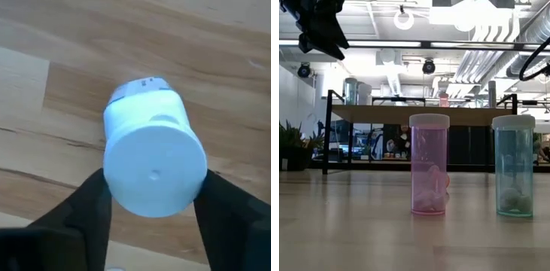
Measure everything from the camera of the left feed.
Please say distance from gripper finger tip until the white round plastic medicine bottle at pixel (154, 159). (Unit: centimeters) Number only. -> 2.1
